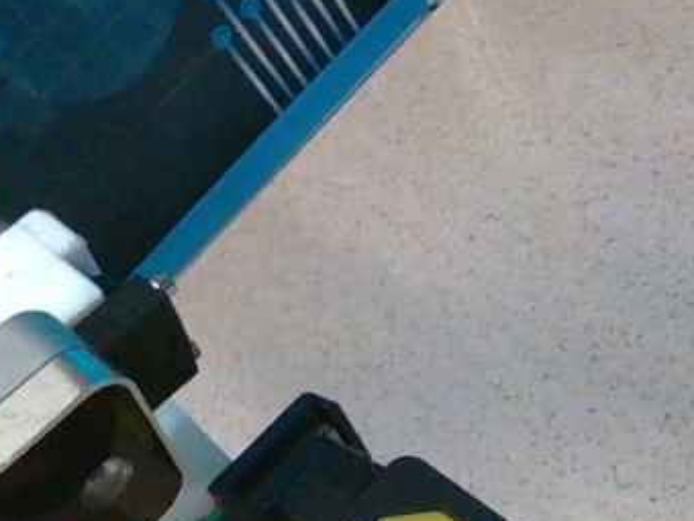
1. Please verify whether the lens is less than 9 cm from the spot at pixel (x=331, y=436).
No.
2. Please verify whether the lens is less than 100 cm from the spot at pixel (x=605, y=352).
Yes.
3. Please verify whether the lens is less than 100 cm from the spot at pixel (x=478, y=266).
Yes.
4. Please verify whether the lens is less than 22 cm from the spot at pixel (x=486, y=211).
No.
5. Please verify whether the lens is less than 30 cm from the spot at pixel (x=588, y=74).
No.
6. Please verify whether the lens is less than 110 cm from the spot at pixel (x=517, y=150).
Yes.
